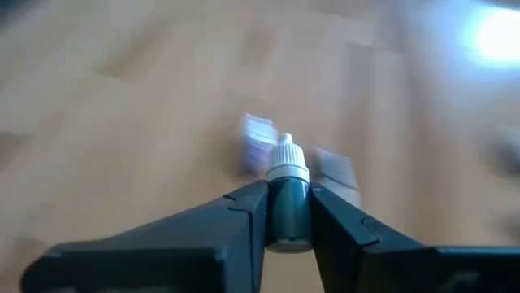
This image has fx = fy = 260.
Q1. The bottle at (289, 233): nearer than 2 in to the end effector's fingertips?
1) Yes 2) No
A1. 1) Yes

